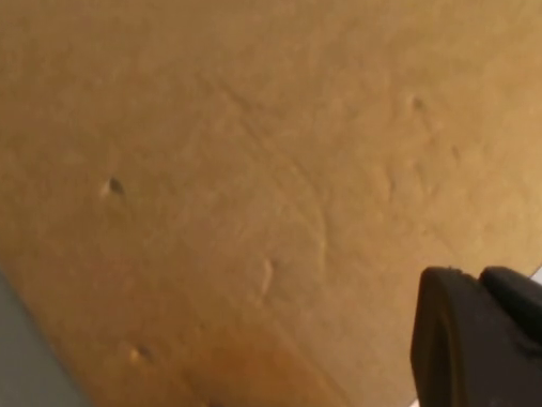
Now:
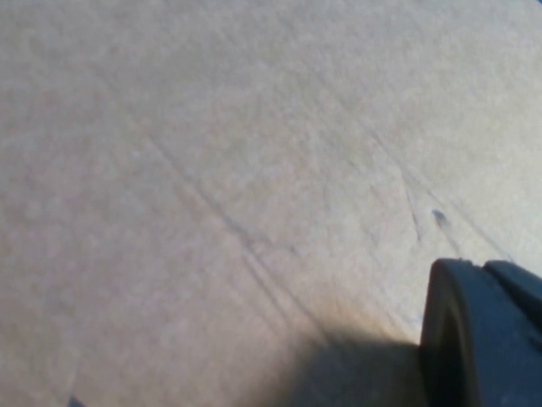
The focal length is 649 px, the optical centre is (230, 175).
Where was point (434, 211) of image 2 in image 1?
[414, 99]
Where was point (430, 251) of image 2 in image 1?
[405, 121]
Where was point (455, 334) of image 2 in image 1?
on the gripper
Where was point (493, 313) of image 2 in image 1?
on the gripper
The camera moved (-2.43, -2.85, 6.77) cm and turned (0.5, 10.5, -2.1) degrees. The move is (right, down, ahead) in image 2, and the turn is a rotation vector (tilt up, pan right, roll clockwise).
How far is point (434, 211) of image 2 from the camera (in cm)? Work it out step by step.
Match in image 1: (414, 99)
Lens distortion: small
With the camera's turn undone = (414, 99) rotated by (-0.5, -10.5, 2.1) degrees = (293, 112)
Parallax in x = 293 − 434 = -141 px
Pixels from centre = 293 − 230 = 63 px
Depth = (focal length × move right − pixels from centre × move ahead) ÷ parallax = (649 × (-2.43) − 63 × 6.77) ÷ (-141) = (-1577.07 − 426.51) ÷ (-141) = -2003.58 ÷ (-141) = 14.2 cm
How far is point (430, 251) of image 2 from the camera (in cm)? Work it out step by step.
Match in image 1: (405, 121)
Lens distortion: small
With the camera's turn undone = (405, 121) rotated by (-0.5, -10.5, 2.1) degrees = (284, 132)
Parallax in x = 284 − 430 = -146 px
Pixels from centre = 284 − 230 = 54 px
Depth = (focal length × move right − pixels from centre × move ahead) ÷ parallax = (649 × (-2.43) − 54 × 6.77) ÷ (-146) = (-1577.07 − 365.58) ÷ (-146) = -1942.65 ÷ (-146) = 13.3 cm
